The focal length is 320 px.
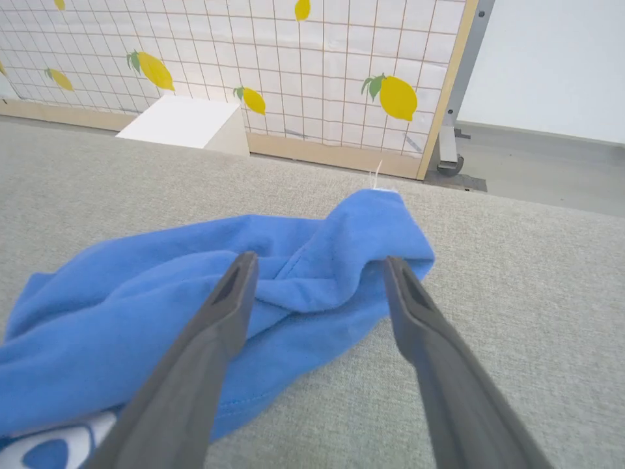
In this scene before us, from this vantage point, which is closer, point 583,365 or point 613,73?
point 583,365

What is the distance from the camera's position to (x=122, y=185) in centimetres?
23.8

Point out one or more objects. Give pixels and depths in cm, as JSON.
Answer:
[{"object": "wood-framed screen", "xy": [308, 58], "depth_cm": 62.3}, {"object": "plain white wall", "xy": [594, 66], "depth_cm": 55.4}]

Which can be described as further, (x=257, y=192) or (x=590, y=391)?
(x=257, y=192)

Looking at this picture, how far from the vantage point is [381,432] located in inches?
5.19

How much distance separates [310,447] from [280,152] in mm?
748

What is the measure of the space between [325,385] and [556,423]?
0.327 ft

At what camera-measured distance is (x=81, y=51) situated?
0.75 m

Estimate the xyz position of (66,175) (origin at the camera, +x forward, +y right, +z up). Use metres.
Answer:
(0.249, -0.196, 0.047)

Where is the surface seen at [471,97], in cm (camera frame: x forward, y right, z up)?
(65.9, 32.5, 28.1)

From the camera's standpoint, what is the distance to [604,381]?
0.15 meters

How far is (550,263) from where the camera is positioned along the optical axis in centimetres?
19.1

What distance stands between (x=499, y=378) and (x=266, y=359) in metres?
0.11

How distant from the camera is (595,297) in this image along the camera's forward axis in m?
0.18

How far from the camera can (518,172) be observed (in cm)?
73.8

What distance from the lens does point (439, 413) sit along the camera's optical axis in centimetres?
6.7

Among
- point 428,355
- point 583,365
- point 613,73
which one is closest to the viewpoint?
point 428,355

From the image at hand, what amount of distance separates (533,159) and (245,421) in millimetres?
871
